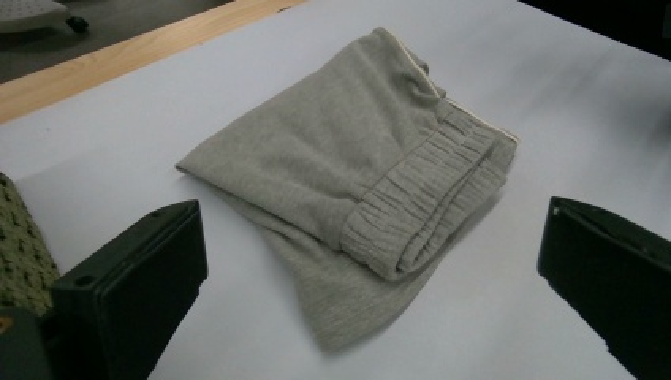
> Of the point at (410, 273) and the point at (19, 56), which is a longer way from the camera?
point at (19, 56)
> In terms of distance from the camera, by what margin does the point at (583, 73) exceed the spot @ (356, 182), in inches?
5.6
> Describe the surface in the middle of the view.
It is a smooth, plain white surface with a light wood strip along its far left edge.
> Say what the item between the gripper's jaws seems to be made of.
It seems to be made of soft knitted fabric.
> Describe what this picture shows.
A folded grey garment with a gathered elastic waistband lies between two black gripper jaws, with a green textured item partly visible at the left edge.
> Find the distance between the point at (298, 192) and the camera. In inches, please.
9.1
